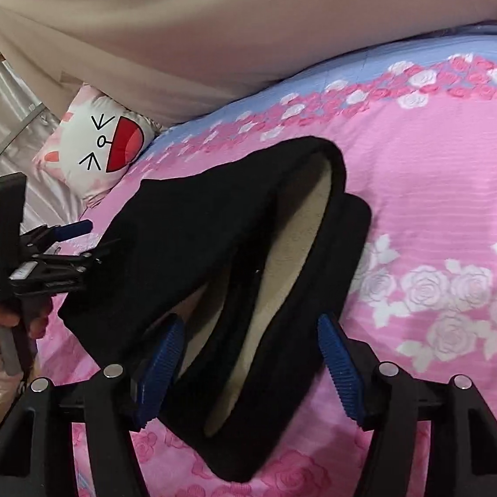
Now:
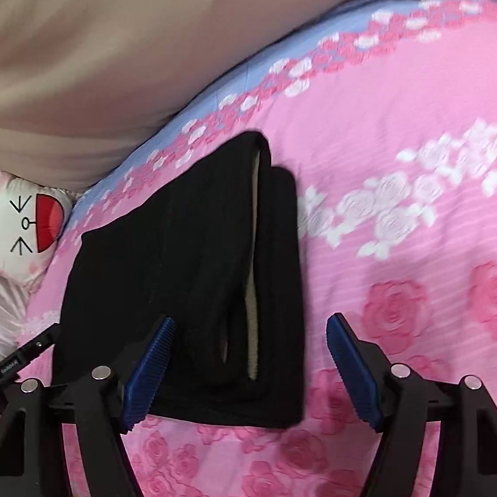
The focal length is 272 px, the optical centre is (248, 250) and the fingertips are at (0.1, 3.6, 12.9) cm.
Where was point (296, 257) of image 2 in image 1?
[338, 311]
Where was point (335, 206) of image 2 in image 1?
[401, 276]
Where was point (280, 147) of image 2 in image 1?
[372, 167]
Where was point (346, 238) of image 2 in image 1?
[395, 322]
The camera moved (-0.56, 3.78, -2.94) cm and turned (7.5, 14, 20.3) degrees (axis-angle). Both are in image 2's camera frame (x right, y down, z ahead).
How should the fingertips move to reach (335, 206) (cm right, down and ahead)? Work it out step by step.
In image 1: (401, 276)
Lens distortion: noticeable, but triangulation still works here
Corrected for the turn = (401, 276) rotated by (-7.5, -14, -20.3) degrees = (330, 268)
Parallax in y = 268 - 206 = 62 px
Pixels from centre = 268 - 250 = 18 px
Depth = (focal length × move down - pixels from centre × move ahead) / parallax = (272 × 3.78 - 18 × (-2.94)) / 62 = (1028.16 - (-52.92)) / 62 = 1081.08 / 62 = 17.4 cm
Right of the camera ≈ 5.8 cm
Down from the camera ≈ -2.9 cm
From the fingertips = (right, down, depth) - fingertips = (5.8, -2.9, 17.4) - (0.1, 3.6, 12.9) = (5.7, -6.5, 4.5) cm
Would the fingertips close on that exact spot? no
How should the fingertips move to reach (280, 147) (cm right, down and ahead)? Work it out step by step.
In image 1: (372, 167)
Lens distortion: too large to triangulate
Depth ≈ 25.8 cm
Right of the camera ≈ 3.2 cm
Down from the camera ≈ -10.4 cm
From the fingertips = (right, down, depth) - fingertips = (3.2, -10.4, 25.8) - (0.1, 3.6, 12.9) = (3.1, -14.0, 12.9) cm
Would the fingertips close on that exact spot? no
